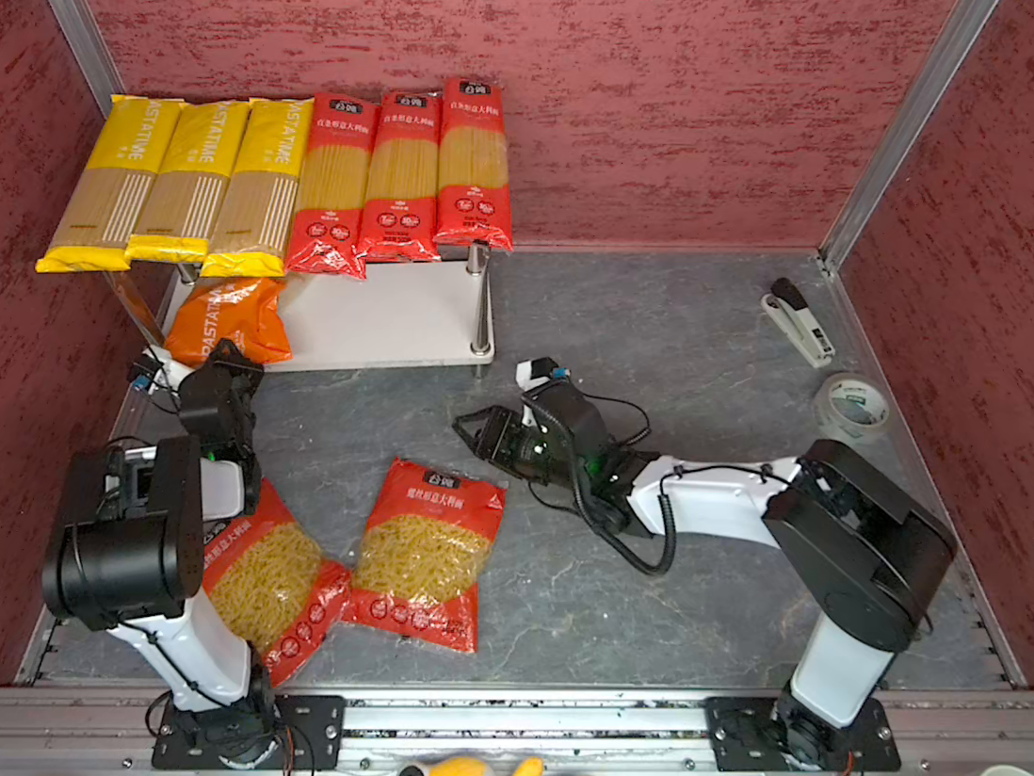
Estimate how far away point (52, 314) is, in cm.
89.9
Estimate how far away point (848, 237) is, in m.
1.23
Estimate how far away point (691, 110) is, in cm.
103.4
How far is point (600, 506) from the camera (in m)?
0.69
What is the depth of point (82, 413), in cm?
97.2
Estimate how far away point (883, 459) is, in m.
0.98
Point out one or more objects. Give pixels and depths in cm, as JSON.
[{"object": "red spaghetti pack large", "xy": [335, 166], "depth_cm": 80.0}, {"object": "red spaghetti pack", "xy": [402, 201], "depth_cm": 75.8}, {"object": "red spaghetti pack", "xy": [473, 210], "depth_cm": 75.6}, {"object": "white black stapler", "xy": [799, 324], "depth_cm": 109.3}]
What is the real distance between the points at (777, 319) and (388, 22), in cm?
76.8
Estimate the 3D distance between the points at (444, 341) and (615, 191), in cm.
40.0
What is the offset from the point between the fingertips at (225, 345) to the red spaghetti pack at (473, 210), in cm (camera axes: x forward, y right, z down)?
-19.1, 34.5, -15.8
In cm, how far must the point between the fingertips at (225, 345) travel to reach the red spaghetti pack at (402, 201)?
36.8
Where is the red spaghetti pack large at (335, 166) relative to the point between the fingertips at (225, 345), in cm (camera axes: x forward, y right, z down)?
-14.6, 18.4, -21.6
